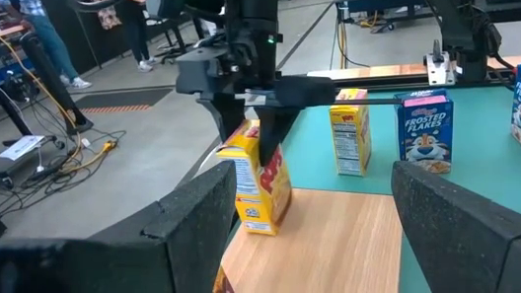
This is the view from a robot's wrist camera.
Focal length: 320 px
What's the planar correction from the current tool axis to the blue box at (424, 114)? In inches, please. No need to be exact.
7 in to the right and 3 in down

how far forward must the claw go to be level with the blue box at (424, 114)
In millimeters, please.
311 mm

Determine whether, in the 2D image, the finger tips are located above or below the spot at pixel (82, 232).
above

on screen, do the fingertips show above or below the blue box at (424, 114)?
below

